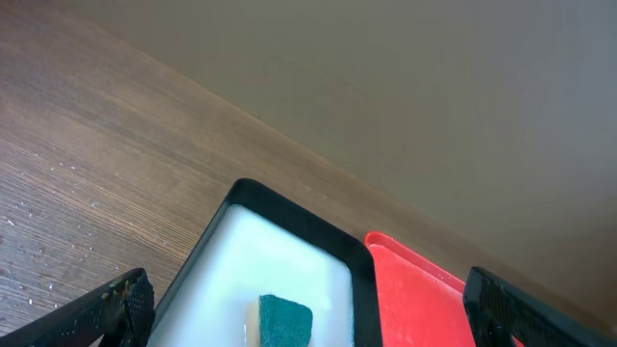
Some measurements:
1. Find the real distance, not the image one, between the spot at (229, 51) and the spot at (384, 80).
About 0.270 meters.
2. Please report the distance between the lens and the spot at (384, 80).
About 0.544 meters.
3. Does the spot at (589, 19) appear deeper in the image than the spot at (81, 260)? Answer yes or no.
Yes.
